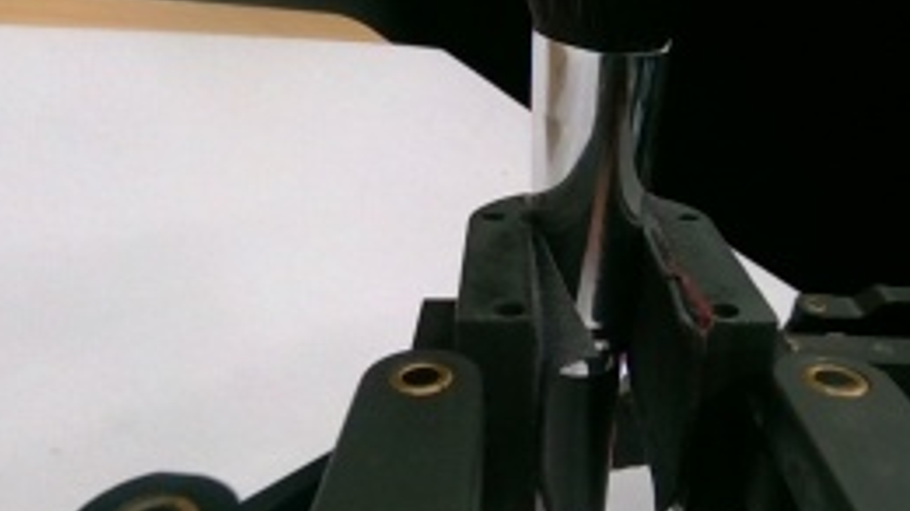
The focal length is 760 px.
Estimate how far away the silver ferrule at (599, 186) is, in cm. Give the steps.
Physical size ≈ 1.3 cm
Opposite edges: (532, 177), (643, 192)
Size in the image = √((643 − 532)² + (192 − 177)²) = 112 px
Distance from the camera = focal length × physical size ÷ size in the image = 760 × 1.3 ÷ 112 = 8.8 cm
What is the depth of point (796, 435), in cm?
6.5
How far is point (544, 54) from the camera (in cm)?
8.4
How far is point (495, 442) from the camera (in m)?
0.08
